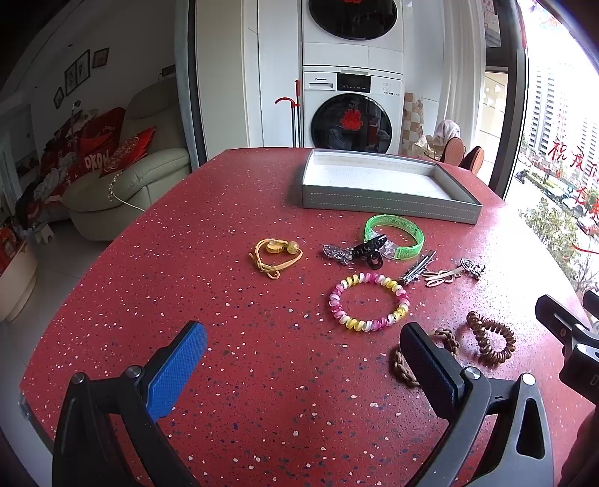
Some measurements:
front-most of the shallow grey tray at column 389, row 204, the table at column 225, row 337 = the table
camera depth of the sofa at column 124, row 180 = 800mm
closest between the spot at column 367, row 135 and the spot at column 482, row 314 = the spot at column 482, row 314
camera-to-spot at column 155, row 283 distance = 217mm
